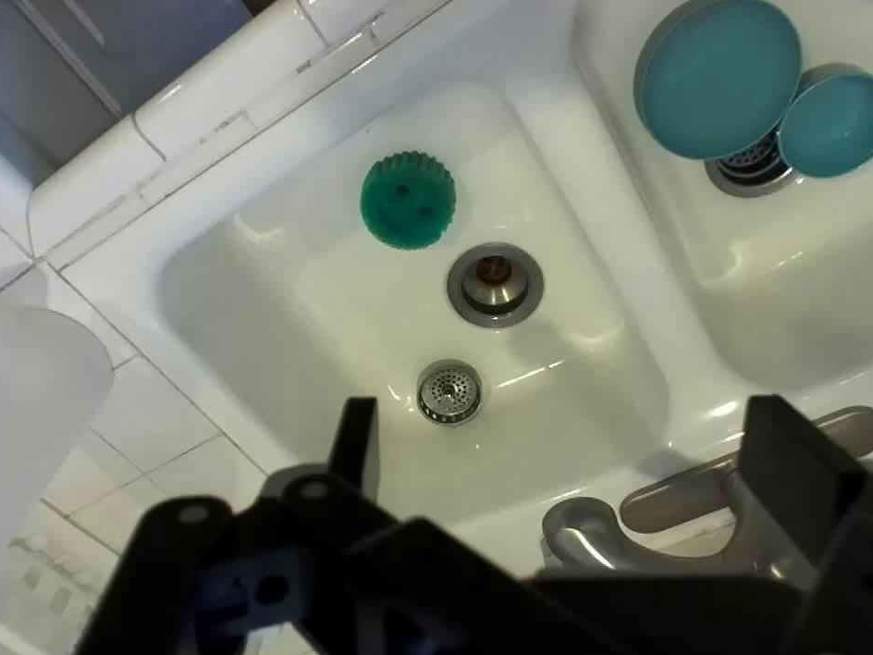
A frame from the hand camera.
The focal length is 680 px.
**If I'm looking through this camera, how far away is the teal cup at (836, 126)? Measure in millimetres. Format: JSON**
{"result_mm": 647}

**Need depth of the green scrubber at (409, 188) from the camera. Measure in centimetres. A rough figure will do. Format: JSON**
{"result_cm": 69}

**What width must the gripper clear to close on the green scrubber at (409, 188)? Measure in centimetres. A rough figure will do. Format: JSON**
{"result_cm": 10}

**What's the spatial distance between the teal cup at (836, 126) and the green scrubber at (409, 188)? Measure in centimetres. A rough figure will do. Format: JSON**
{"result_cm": 41}

